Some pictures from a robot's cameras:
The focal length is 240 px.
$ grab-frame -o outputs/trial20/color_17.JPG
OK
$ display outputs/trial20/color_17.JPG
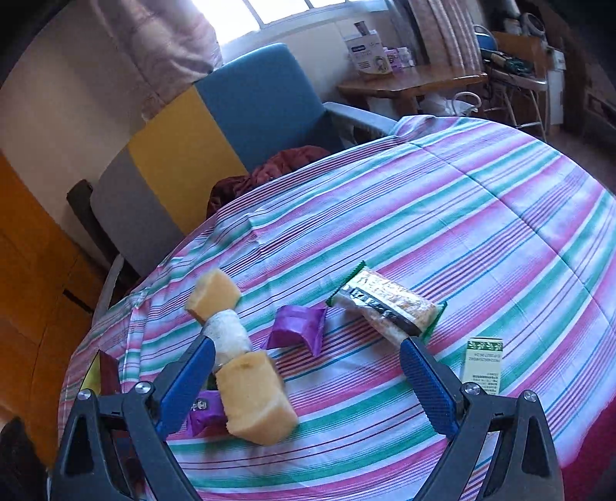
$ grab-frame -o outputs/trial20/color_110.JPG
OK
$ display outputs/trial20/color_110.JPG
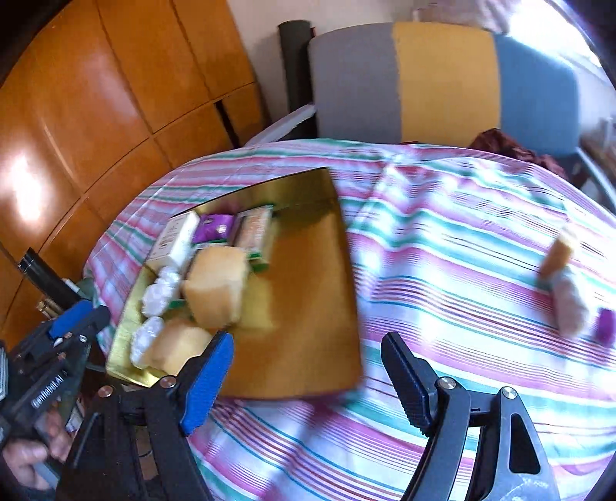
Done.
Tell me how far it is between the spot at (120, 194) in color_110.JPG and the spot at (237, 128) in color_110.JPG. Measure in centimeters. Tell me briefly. 70.9 cm
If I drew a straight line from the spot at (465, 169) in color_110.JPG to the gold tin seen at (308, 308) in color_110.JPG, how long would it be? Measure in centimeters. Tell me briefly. Estimated: 33.5 cm.
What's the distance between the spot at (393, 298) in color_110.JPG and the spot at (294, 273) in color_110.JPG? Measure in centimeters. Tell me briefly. Around 11.2 cm, point to point.
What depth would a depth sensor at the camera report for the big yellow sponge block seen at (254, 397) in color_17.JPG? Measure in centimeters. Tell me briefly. Approximately 17.4 cm.
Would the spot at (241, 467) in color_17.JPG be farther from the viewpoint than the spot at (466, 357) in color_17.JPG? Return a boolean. True
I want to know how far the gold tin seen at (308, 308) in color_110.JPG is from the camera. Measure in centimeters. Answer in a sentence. The depth is 23.1 cm.
